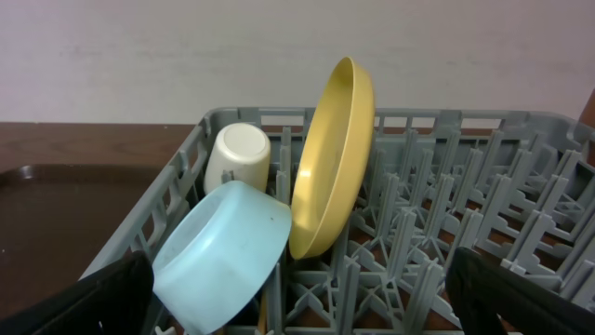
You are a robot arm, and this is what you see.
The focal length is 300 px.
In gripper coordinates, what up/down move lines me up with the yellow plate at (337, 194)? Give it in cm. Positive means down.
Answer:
2.6
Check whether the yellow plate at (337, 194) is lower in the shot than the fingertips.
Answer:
no
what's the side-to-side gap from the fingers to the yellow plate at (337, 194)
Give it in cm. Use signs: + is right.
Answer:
2.7
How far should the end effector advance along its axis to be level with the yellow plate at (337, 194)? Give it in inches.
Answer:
3.8
